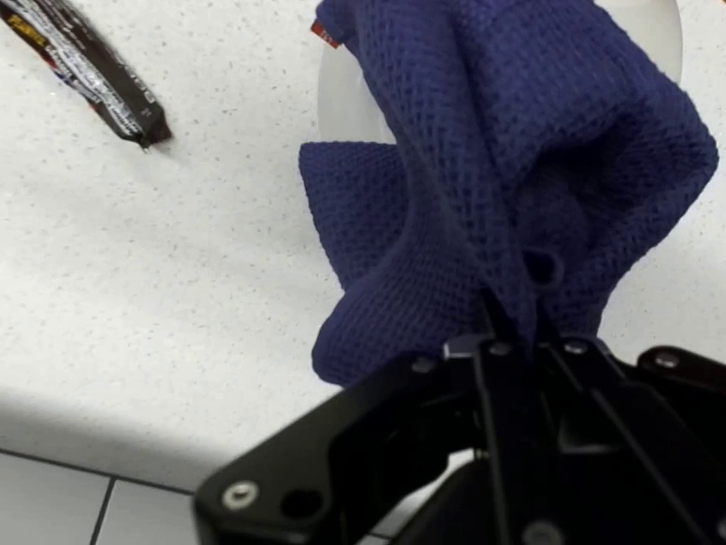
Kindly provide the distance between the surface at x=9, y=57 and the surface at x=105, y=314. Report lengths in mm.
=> Close to 197 mm.
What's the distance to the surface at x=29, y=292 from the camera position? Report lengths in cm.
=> 44.0 cm.
